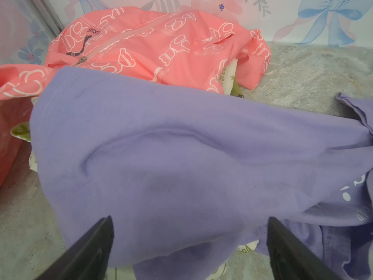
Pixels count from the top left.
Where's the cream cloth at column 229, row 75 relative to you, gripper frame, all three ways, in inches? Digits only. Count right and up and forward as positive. [3.1, 0.7, 10.4]
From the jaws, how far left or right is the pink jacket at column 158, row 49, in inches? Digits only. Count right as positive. -1.8
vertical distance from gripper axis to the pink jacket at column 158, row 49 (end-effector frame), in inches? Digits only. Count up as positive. 2.3
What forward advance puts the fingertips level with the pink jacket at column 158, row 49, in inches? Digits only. 10.3
